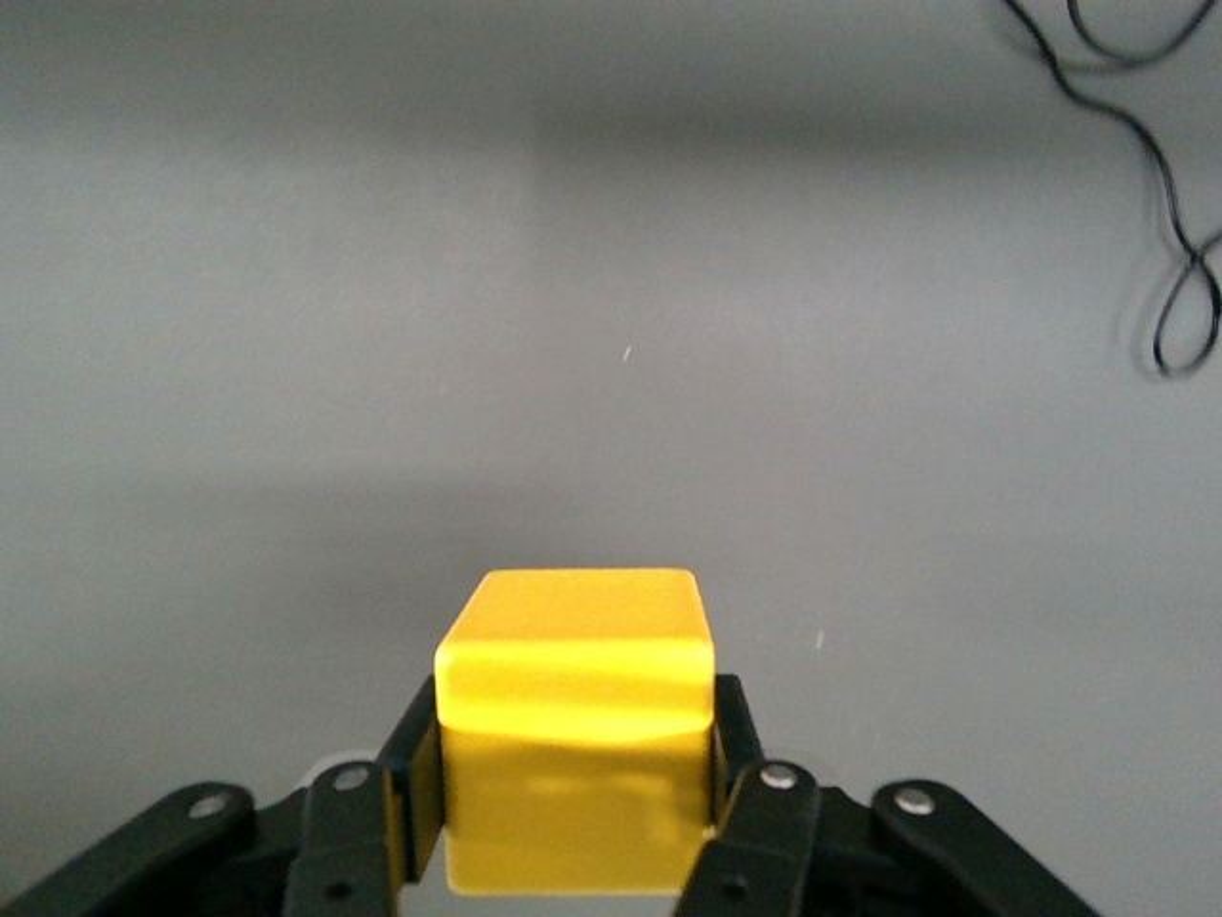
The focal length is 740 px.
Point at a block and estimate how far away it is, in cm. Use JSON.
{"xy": [575, 734], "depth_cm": 12.8}
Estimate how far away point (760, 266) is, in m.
0.46
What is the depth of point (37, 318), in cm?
48.3
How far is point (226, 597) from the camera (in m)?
0.52
